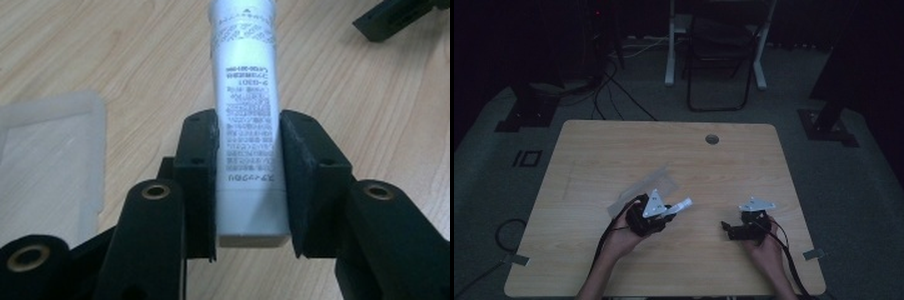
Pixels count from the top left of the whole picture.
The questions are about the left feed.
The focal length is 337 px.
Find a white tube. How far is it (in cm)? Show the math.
Position in the image: (245, 97)
Edge pixels: (217, 116), (280, 115)
Size in pixels = √((280 − 217)² + (116 − 115)²) = 63 px
Actual size ≈ 1.9 cm
Distance from the camera = focal length × actual size / size in pixels = 337 × 1.9 / 63 = 10.2 cm
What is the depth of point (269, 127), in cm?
9.8
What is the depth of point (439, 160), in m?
0.178
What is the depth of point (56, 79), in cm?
24.2
